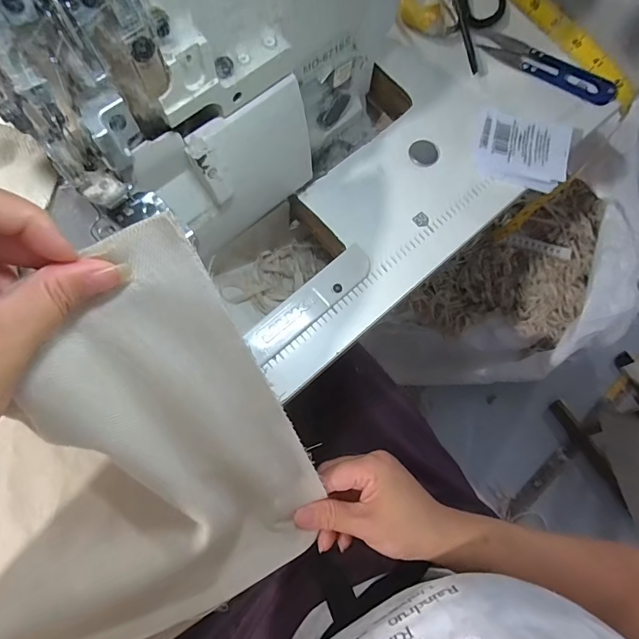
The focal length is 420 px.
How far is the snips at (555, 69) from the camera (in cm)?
35.6
